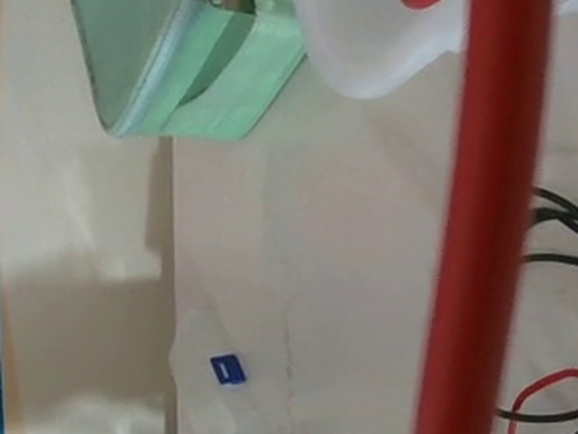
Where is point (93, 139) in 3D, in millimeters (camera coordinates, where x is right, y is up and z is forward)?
(-168, 67, 701)

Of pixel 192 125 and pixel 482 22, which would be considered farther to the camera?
pixel 192 125

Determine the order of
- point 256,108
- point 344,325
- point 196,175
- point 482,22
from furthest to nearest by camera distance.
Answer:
point 196,175, point 256,108, point 344,325, point 482,22

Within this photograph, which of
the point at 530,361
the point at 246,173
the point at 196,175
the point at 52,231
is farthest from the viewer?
the point at 52,231

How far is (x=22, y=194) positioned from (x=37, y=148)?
4.1 cm

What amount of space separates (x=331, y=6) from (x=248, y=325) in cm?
32.9

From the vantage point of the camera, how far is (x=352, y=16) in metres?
0.249

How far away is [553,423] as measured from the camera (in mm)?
295

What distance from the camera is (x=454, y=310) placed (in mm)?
43

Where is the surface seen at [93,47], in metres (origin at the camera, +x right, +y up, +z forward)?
(-0.124, 0.109, 0.523)

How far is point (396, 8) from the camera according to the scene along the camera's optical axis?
0.828 ft

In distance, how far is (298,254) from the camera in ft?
1.573

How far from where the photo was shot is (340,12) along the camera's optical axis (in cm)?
25.1

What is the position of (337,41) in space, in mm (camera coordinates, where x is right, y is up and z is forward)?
(16, 55, 245)

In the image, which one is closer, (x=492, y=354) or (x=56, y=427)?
(x=492, y=354)

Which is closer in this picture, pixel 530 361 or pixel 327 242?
pixel 530 361

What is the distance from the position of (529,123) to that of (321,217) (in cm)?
41.2

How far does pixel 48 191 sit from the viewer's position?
26.98 inches

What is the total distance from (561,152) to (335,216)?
0.170 metres

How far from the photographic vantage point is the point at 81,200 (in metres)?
0.698

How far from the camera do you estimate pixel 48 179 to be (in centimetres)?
68.4

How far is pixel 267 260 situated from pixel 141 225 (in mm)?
244

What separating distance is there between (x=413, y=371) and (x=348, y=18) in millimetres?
197
